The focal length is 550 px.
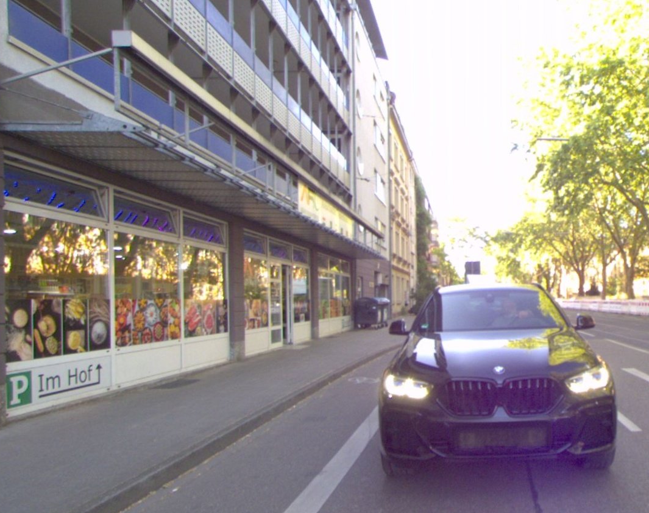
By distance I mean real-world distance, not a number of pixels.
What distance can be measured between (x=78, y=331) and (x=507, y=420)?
20.9 feet

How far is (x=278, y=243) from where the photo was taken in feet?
53.1

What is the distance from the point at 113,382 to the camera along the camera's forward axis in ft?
30.0

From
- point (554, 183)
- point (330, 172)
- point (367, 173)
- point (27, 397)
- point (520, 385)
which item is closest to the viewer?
point (520, 385)

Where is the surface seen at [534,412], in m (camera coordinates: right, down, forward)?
(1.58, 1.16, 3.86)

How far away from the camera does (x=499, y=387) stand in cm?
390

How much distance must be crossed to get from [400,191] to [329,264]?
23576 mm

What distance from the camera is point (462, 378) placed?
399cm

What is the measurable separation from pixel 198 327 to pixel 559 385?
8737 mm

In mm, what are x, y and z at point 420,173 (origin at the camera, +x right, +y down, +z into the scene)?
(10457, -8613, 57919)

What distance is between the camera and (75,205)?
9.39 metres

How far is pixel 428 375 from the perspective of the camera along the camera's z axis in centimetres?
429

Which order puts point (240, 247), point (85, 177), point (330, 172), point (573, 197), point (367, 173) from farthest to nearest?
point (573, 197) > point (367, 173) > point (330, 172) > point (240, 247) > point (85, 177)

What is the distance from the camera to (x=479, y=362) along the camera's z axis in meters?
4.38

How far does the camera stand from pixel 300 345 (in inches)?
688

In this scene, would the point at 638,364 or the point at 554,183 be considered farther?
the point at 554,183

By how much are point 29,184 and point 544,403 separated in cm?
683

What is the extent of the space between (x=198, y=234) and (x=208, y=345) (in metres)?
2.71

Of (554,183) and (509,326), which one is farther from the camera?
(554,183)

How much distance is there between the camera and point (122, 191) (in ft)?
30.9

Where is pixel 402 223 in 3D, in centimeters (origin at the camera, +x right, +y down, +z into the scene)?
(638, -254, 4274)

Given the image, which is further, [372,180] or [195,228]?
[372,180]

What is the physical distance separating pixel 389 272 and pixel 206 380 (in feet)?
83.5
